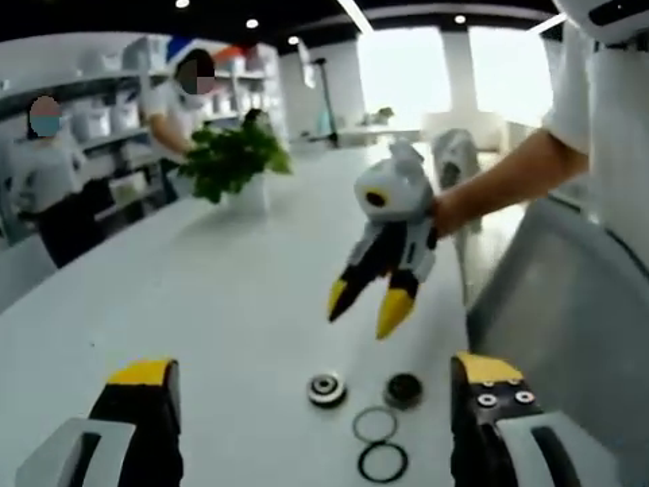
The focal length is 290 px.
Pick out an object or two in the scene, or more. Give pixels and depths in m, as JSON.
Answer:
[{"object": "potted plant", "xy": [226, 161], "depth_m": 0.785}]

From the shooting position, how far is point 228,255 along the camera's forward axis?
0.65 meters

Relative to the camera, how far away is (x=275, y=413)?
27.4 cm

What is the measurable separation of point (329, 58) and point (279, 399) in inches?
222.42

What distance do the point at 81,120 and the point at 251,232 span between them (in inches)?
73.98

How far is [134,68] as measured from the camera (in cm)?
176.6

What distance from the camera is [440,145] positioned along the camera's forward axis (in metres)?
1.10

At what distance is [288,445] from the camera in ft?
0.77

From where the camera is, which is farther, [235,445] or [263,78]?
[263,78]

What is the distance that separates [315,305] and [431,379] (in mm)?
218

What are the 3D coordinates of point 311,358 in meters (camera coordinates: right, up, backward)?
(-0.016, -0.147, -0.348)

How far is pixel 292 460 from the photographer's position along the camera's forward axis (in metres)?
0.22

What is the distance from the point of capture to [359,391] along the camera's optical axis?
0.953ft

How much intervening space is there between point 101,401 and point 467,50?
5.73 meters

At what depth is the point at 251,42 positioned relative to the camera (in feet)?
12.25

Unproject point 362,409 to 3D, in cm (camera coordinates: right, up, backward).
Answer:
(4.2, -17.7, -26.9)

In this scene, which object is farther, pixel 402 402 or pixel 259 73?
pixel 259 73

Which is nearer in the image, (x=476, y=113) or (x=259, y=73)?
(x=259, y=73)
